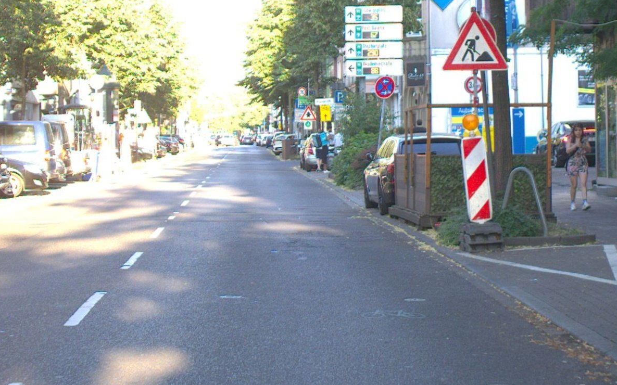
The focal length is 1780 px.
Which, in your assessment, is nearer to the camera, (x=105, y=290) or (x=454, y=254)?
(x=105, y=290)

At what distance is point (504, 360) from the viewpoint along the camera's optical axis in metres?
12.0

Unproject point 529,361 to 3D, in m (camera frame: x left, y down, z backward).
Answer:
(-1.49, 1.13, -12.06)

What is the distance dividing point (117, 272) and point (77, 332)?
19.8 feet

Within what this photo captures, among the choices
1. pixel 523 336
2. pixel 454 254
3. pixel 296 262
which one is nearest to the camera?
pixel 523 336

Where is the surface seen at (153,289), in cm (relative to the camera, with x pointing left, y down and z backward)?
(148, 92, -1709)

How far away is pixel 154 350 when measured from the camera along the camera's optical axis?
12343 mm

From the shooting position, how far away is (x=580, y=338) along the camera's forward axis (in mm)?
13512

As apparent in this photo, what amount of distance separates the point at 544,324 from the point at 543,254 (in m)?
7.01

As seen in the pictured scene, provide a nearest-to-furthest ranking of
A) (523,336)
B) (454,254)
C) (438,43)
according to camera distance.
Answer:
(523,336) → (454,254) → (438,43)

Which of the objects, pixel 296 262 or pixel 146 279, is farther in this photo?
pixel 296 262

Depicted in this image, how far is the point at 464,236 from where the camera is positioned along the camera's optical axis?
2371 cm

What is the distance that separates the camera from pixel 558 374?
1150cm

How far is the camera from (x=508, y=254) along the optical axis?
21.7 meters

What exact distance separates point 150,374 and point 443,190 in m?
16.0

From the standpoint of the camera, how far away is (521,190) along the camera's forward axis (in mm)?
24308

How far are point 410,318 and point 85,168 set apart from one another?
135ft

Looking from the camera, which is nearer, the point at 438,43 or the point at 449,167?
the point at 449,167

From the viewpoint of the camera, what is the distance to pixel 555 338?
13533 millimetres

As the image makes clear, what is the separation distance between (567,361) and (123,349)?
3.04 metres

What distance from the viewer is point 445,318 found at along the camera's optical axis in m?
14.7

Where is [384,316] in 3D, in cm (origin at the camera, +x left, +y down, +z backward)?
(-64, 103, -1496)

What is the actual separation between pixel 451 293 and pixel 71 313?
4.07 meters
